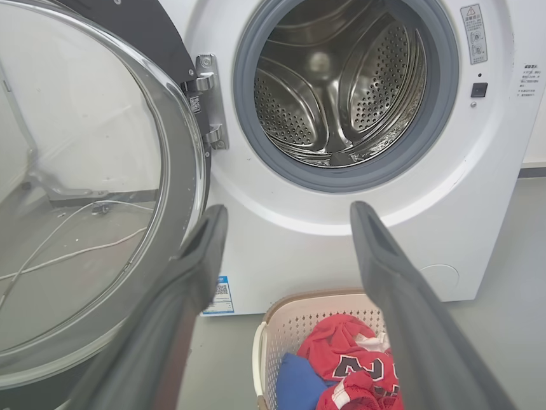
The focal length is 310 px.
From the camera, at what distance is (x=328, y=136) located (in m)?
0.85

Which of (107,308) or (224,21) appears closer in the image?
(107,308)

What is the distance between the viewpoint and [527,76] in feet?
1.33

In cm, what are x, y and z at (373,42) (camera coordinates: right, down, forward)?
(24.5, -39.7, 72.4)

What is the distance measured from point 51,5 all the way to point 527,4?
538mm

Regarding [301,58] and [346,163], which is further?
[301,58]

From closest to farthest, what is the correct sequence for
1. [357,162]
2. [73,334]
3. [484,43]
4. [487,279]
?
[73,334] < [484,43] < [357,162] < [487,279]

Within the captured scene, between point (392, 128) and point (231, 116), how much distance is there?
278 mm

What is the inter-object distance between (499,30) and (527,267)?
0.65 m

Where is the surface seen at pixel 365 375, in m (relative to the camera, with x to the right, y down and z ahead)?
(0.134, 0.248, 0.449)

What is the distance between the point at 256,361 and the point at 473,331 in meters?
0.48

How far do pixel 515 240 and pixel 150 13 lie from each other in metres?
1.02

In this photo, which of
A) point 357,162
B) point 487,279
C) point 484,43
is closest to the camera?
point 484,43

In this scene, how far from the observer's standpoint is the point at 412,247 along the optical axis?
1.893 feet

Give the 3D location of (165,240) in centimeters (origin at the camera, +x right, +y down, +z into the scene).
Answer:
(-13.0, 4.3, 39.6)

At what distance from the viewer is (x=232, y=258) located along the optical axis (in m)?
0.61

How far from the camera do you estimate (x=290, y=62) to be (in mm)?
780

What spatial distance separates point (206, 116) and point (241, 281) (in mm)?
340

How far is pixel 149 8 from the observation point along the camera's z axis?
32.9cm

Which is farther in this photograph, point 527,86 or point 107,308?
point 527,86

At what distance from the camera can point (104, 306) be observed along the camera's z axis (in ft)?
1.13

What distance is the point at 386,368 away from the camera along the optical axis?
0.48 meters

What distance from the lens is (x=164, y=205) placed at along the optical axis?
1.259 ft
